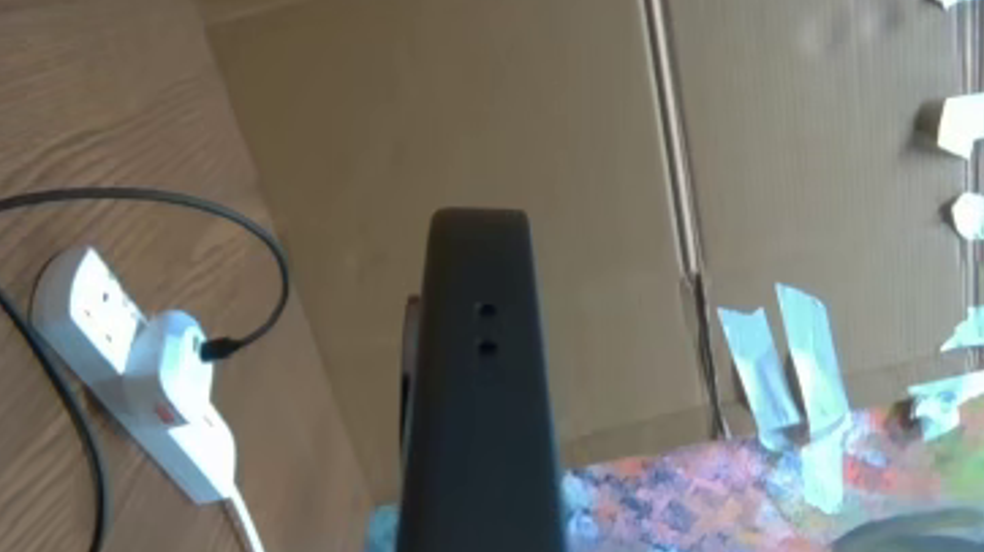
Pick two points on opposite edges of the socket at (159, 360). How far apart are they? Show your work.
True span ≈ 7.3 cm
Opposite edges: (107, 409), (199, 324)
Apparent span = √((199 − 107)² + (409 − 324)²) = 125 px
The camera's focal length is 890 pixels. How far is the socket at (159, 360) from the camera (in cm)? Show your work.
Depth = focal length × true span / apparent span = 890 × 7.3 / 125 = 52.0 cm
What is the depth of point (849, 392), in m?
1.065
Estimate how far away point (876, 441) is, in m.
1.099
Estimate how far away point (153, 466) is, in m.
0.573
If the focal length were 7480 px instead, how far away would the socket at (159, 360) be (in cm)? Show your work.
Depth = focal length × true span / apparent span = 7480 × 7.3 / 125 = 436.8 cm
